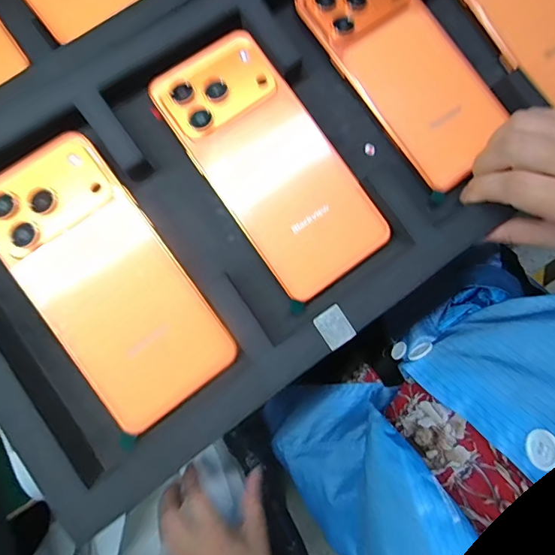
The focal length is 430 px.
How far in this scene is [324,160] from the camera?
260 mm

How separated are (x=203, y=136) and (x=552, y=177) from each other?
0.200 metres

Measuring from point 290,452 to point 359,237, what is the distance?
1.165ft

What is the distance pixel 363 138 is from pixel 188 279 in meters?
0.142

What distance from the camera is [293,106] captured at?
0.259m

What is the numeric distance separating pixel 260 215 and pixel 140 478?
0.507 ft

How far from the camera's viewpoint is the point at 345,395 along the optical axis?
1.622 ft

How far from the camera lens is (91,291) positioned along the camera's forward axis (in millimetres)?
253

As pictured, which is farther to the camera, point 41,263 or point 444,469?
point 444,469

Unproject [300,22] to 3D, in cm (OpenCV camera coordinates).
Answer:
(1.5, -17.1, 26.6)

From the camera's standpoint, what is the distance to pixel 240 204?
0.259 metres

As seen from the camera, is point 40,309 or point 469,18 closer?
point 40,309

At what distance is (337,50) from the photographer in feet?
0.862

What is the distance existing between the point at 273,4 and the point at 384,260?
0.178 m

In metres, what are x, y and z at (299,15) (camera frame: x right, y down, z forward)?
(0.015, -0.176, 0.266)

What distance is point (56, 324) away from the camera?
0.826ft

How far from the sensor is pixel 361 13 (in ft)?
0.866

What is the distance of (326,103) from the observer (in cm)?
27.1

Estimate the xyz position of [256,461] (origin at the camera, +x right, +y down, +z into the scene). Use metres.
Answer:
(-0.022, 0.202, 0.523)
